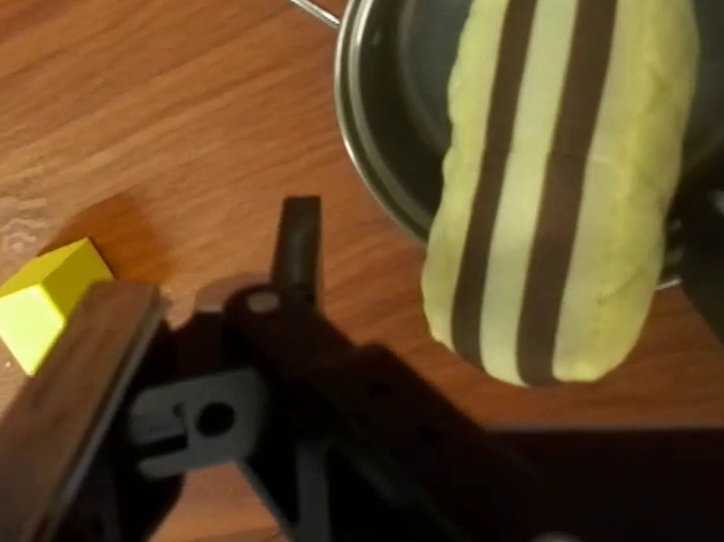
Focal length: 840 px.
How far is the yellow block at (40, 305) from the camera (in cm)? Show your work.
True size ≈ 4.1 cm
Edge pixels: (4, 342), (97, 249)
Size in pixels = √((97 - 4)² + (342 - 249)²) = 132 px
Distance = focal length · true size / size in pixels = 840 · 4.1 / 132 = 26.1 cm
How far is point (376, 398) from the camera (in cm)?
9.2
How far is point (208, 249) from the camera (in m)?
0.27
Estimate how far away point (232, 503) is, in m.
0.32
